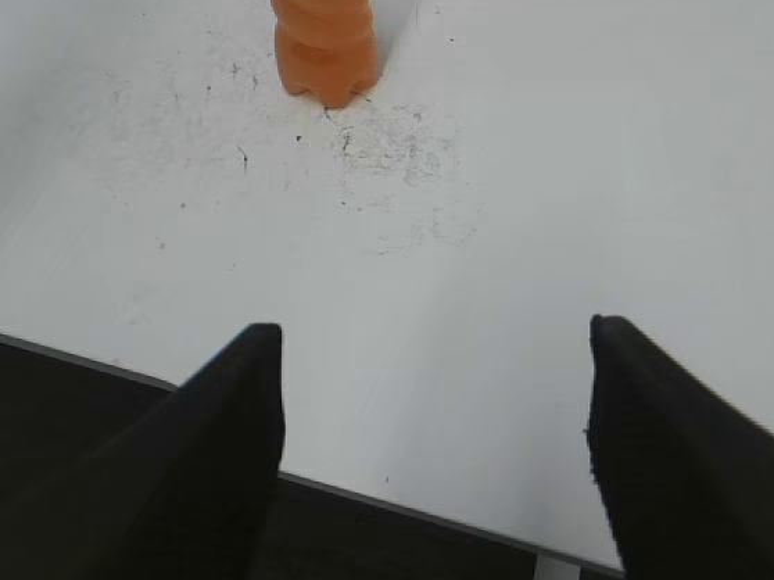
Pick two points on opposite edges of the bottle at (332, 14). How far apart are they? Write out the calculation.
True size ≈ 4.9 cm
Opposite edges: (278, 17), (370, 12)
Size in pixels = √((370 - 278)² + (17 - 12)²) = 92 px
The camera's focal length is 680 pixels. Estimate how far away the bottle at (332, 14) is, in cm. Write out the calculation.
Distance from the camera = focal length × true size / size in pixels = 680 × 4.9 / 92 = 36.2 cm
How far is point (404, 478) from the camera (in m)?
0.310
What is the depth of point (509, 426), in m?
0.326
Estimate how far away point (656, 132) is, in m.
0.432
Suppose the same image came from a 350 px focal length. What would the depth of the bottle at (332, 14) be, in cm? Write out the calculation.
Distance from the camera = focal length × true size / size in pixels = 350 × 4.9 / 92 = 18.6 cm
